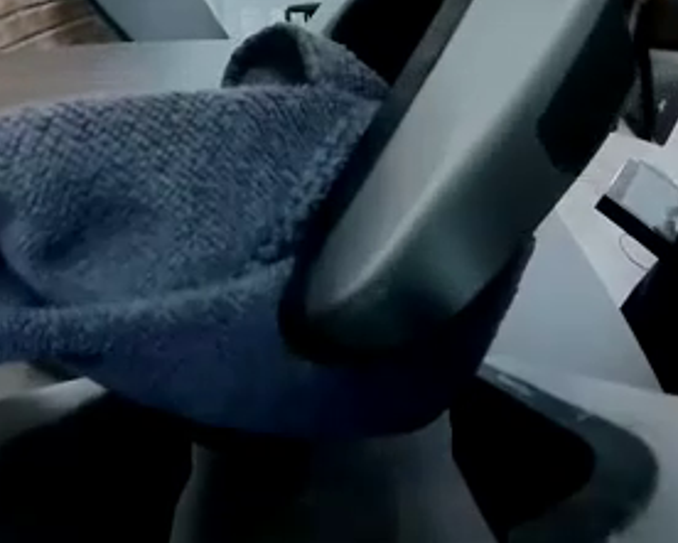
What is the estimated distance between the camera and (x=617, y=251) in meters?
1.421

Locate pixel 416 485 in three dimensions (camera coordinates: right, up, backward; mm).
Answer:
(24, -66, -110)

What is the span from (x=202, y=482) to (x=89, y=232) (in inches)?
3.59

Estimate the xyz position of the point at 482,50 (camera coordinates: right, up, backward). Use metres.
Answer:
(0.027, 0.039, -0.057)

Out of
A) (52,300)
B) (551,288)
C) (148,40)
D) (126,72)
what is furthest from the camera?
(148,40)

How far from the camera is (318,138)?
0.214 ft

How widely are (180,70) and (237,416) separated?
40.8 centimetres

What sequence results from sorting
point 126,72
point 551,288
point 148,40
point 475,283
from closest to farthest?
point 475,283
point 551,288
point 126,72
point 148,40

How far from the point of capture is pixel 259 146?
5.8cm

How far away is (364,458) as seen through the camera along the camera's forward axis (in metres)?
0.116

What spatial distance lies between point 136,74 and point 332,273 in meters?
0.419

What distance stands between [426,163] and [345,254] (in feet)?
0.068

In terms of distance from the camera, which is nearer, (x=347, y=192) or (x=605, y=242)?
(x=347, y=192)

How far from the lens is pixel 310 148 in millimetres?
64

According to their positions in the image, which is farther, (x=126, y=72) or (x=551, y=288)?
(x=126, y=72)

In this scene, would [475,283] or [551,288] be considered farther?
[551,288]

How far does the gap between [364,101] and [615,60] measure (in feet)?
0.168

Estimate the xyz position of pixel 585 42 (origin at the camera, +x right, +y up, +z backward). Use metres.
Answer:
(0.043, 0.037, -0.049)

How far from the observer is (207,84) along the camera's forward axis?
0.320 m

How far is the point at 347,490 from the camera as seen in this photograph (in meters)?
0.109

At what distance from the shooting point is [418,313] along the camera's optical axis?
0.071 m

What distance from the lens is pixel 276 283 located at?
0.211 ft

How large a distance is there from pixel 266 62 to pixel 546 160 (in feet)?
0.211
